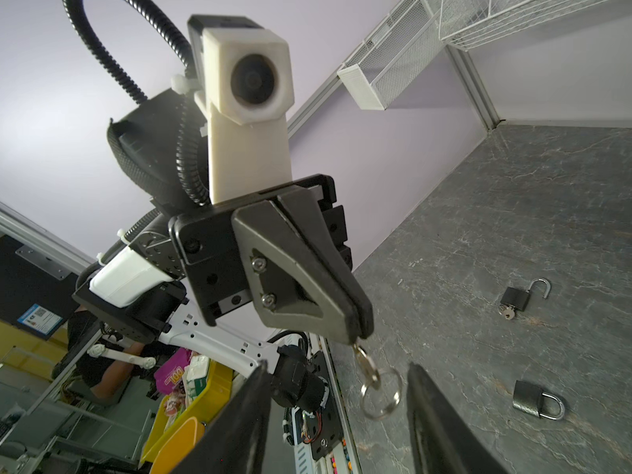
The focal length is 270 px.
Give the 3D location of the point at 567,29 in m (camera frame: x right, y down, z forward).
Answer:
(0.455, -0.352, 0.431)

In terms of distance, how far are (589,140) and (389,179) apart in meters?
0.42

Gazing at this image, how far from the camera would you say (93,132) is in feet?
2.02

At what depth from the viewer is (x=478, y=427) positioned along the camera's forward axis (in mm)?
345

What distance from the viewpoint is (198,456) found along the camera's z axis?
65 millimetres

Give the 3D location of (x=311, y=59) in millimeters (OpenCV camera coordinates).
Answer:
(-8, -394, 617)

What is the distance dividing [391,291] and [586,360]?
0.35 m

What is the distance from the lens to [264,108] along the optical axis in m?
0.13

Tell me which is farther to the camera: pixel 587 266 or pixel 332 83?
pixel 332 83

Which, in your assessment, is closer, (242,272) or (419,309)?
(242,272)

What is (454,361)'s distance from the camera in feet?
1.37

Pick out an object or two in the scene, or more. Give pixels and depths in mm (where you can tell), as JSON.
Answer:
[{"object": "open dark padlock", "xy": [523, 297], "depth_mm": 385}, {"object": "small silver key", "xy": [365, 363]}]

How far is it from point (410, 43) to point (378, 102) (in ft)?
0.38

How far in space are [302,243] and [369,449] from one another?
0.46 m

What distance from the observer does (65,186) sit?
646 mm

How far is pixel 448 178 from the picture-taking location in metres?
0.71

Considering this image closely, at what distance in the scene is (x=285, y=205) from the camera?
0.14 meters

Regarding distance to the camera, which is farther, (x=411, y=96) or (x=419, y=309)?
(x=411, y=96)
